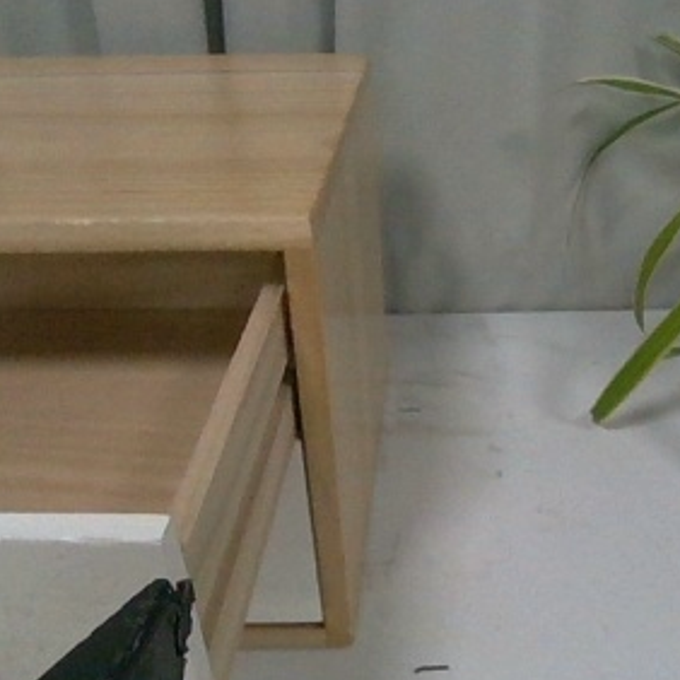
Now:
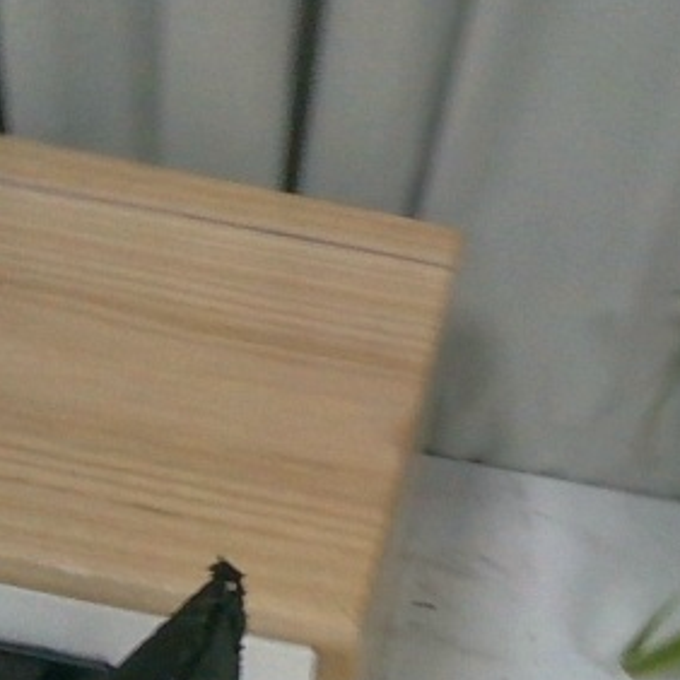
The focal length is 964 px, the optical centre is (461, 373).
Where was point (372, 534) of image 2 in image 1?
[313, 182]
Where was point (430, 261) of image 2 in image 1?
[344, 70]
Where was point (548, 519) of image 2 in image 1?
[511, 338]
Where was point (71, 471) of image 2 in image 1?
[64, 183]
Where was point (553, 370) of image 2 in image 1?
[483, 197]
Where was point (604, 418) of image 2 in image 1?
[539, 235]
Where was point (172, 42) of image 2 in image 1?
out of view
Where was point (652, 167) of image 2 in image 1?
out of view
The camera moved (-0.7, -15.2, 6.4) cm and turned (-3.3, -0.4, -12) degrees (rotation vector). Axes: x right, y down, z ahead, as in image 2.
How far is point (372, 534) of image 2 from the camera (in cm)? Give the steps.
Same point in image 1: (313, 182)
Lens distortion: small
Without the rotation = (313, 182) rotated by (3.3, 0.4, 12) degrees = (367, 98)
Shift in y = 98 - 534 = -436 px
Pixels from centre = 98 - 373 = -275 px
Depth = (focal length * move down - pixels from centre * move ahead) / shift = (964 * (-15.2) - (-275) * 6.4) / (-436) = (-14652.8 - (-1760)) / (-436) = -12892.8 / (-436) = 29.6 cm
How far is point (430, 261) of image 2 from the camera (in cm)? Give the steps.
Same point in image 1: (344, 70)
Lens distortion: small
Without the rotation = (344, 70) rotated by (3.3, 0.4, 12) degrees = (421, -9)
Shift in y = -9 - 261 = -270 px
Pixels from centre = -9 - 373 = -382 px
Depth = (focal length * move down - pixels from centre * move ahead) / shift = (964 * (-15.2) - (-382) * 6.4) / (-270) = (-14652.8 - (-2444.8)) / (-270) = -12208 / (-270) = 45.2 cm
